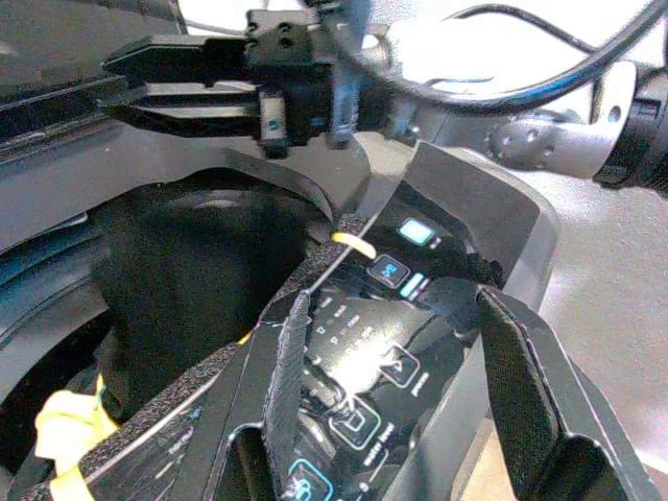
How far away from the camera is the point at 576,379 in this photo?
0.074 meters

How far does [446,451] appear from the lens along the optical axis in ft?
0.569

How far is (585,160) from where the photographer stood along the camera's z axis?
21.1cm

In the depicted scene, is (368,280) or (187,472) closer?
(187,472)

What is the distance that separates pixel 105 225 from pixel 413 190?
0.331 m

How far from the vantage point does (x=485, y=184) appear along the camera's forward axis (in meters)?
0.294

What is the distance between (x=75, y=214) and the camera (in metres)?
0.389

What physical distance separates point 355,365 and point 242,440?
0.121m

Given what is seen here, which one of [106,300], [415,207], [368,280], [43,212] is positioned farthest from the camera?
[106,300]

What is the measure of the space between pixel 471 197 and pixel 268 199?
23.4 centimetres

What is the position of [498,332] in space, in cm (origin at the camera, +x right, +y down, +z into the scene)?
(3.6, 1.9, 9.4)

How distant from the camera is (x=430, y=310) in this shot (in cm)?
21.2

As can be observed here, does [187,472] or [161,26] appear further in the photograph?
[161,26]

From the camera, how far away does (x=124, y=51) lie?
0.206m

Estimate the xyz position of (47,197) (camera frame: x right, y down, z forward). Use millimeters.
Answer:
(-249, -43, 364)

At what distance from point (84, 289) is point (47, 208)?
11.6 cm

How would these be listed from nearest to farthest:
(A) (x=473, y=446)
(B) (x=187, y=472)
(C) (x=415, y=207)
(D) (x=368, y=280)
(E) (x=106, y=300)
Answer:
1. (B) (x=187, y=472)
2. (A) (x=473, y=446)
3. (D) (x=368, y=280)
4. (C) (x=415, y=207)
5. (E) (x=106, y=300)

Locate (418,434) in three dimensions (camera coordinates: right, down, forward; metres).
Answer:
(0.033, 0.076, 0.172)

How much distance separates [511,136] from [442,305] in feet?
0.300

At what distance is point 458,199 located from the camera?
0.281m

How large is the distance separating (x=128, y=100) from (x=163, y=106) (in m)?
0.016

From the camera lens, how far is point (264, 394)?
0.242ft

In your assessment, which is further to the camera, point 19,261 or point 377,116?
point 19,261
